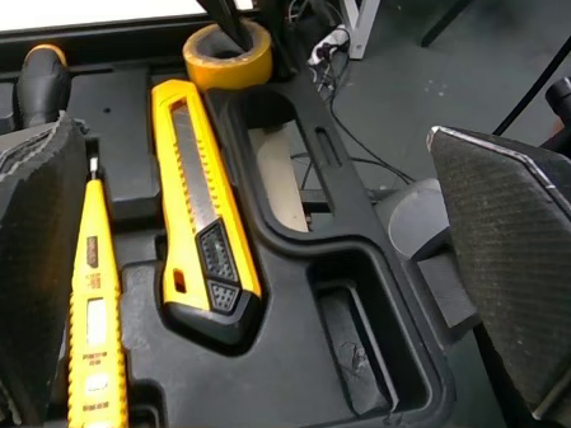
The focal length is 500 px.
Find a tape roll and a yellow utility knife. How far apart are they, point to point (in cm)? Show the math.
Tape roll: pixel (218, 62), depth ~ 25.0 cm
Yellow utility knife: pixel (211, 288), depth ~ 18.2 cm
Offset in the image plane ~ 9.8 cm
Depth offset = 25.0 - 18.2 = 6.8 cm
Distance = sqrt(offset in the image plane**2 + depth offset**2) = sqrt(9.8**2 + 6.8**2) = 11.9 cm
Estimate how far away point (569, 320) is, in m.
0.06
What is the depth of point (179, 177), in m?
0.21
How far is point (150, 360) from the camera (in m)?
0.17
